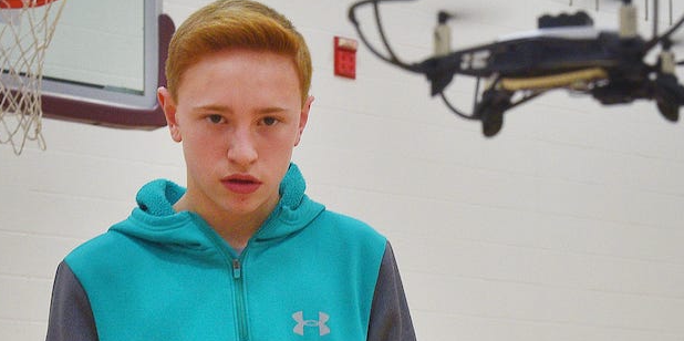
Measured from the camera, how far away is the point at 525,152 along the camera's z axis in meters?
6.90

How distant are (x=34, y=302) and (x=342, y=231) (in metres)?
3.85

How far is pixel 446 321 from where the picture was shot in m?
6.46

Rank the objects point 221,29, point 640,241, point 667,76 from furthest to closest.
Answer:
point 640,241 → point 667,76 → point 221,29

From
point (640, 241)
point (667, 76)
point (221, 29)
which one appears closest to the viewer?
point (221, 29)

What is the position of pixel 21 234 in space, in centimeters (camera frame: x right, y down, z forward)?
(-141, 28, 538)

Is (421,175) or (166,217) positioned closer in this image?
(166,217)

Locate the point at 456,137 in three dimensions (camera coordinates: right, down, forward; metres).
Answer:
(0.63, -0.18, 6.67)

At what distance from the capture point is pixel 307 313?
5.54 ft

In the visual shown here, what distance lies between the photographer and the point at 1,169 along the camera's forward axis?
5.35 meters

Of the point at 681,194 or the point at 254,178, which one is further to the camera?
the point at 681,194

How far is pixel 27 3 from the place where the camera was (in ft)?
14.6

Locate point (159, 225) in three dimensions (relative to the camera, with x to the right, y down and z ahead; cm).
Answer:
(-25, 8, 170)

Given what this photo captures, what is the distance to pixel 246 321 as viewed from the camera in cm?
166

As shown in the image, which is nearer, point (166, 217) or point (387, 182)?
point (166, 217)

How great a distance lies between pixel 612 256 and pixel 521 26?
146 cm

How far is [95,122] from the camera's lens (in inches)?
185

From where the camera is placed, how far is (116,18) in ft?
16.3

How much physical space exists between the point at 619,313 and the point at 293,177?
563 centimetres

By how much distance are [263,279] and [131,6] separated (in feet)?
11.5

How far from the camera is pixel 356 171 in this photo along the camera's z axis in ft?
20.7

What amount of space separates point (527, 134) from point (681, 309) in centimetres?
151

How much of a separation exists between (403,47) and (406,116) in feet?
1.26
